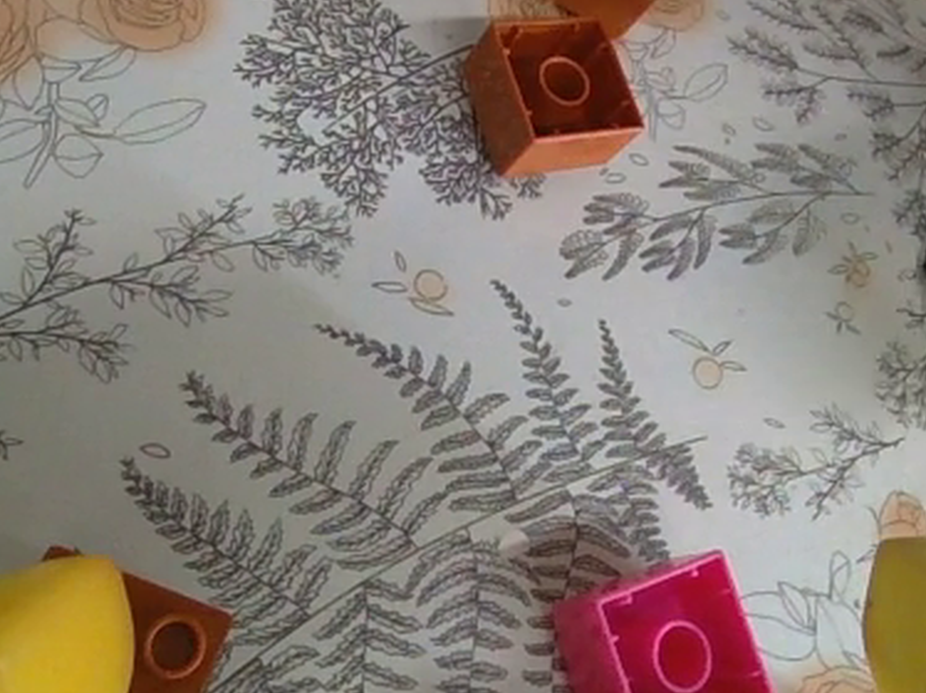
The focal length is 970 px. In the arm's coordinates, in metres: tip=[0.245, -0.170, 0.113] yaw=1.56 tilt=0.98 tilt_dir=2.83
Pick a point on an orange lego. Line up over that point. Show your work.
Orange lego: at (162, 691)
Where the gripper would land: (280, 658)
Error right in the picture ≈ -0.023 m
Error up in the picture ≈ -0.006 m
Picture right, in the arm's axes = (cos(yaw), sin(yaw)) = (cos(1.56), sin(1.56)) = (0.011, 1.000)
Picture up, in the arm's axes = (-sin(yaw), cos(yaw)) = (-1.000, 0.011)
Move = error right * picture right + error up * picture up = -0.023 * (0.011, 1.000) + (-0.006) * (-1.000, 0.011) = (0.006, -0.023) m
New position = tip + move = (0.245, -0.170) + (0.006, -0.023) = (0.251, -0.193) m
Length of the move = sqrt(0.006^2 + (-0.023)^2) = 0.024 m
Lined up already (within 0.02 m)? 0.024 >= 0.02, so no
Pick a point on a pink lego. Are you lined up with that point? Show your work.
Pink lego: at (669, 659)
Where the gripper would land: (280, 658)
Error right in the picture ≈ 0.071 m
Error up in the picture ≈ 0.000 m
Picture right, in the arm's axes = (cos(yaw), sin(yaw)) = (cos(1.56), sin(1.56)) = (0.011, 1.000)
Picture up, in the arm's axes = (-sin(yaw), cos(yaw)) = (-1.000, 0.011)
Move = error right * picture right + error up * picture up = 0.071 * (0.011, 1.000) + 0.000 * (-1.000, 0.011) = (0.001, 0.071) m
New position = tip + move = (0.245, -0.170) + (0.001, 0.071) = (0.246, -0.099) m
Length of the move = sqrt(0.001^2 + 0.071^2) = 0.071 m
Lined up (within 0.02 m)? 0.071 >= 0.02, so no
